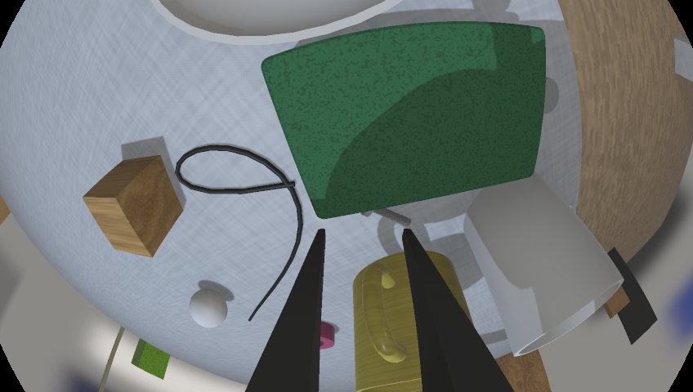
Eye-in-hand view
Q1. The distance from the gripper fingertips to the sponge located at (410, 111) is what? Round it.
A1. The fingertips are 0.06 m from the sponge located at (410, 111).

Q2. Where does the point at (284, 154) sit laterally compared with the fingertips? Round it.
A2. Should be 0.04 m to the left.

Q3. Is the coin rightward of where the gripper currently is? Reply YES or NO.
A3. YES.

Q4. Find the left/right offset of the mug located at (398, 322) relative to the tips of the gripper. Round it.
A4. Just about 0.02 m to the right.

